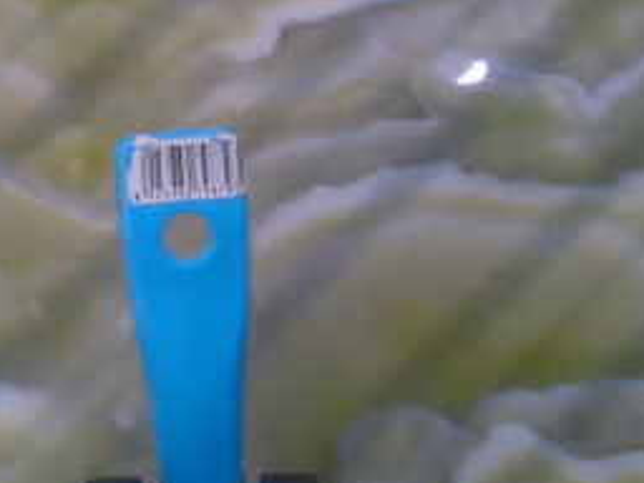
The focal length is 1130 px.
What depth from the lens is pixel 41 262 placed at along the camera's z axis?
29.8 centimetres

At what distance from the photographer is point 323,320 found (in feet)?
1.027

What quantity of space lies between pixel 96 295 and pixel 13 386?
32 millimetres

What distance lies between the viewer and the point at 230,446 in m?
0.151

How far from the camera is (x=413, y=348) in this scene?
31.8 centimetres

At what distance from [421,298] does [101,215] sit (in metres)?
0.091

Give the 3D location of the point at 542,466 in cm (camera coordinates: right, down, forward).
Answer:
(6.0, 6.2, 32.3)

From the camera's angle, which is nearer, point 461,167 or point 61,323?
point 61,323

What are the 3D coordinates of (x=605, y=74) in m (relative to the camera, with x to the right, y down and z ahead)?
(0.081, -0.048, 0.333)

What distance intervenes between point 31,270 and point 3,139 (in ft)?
0.118

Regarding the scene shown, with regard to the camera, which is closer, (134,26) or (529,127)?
(134,26)

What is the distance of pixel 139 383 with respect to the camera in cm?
30.2

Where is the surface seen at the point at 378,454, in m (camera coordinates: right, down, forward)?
(0.015, 0.057, 0.314)

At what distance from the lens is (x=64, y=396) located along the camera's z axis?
0.977ft

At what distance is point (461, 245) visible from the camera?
1.056 ft

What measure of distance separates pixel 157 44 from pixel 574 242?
0.130m

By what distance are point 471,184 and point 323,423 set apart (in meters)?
0.078

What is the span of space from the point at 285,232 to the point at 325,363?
37 mm

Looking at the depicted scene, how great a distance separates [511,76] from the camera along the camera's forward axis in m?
0.327

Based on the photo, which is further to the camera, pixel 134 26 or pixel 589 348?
pixel 589 348

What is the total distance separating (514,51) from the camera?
1.076 ft
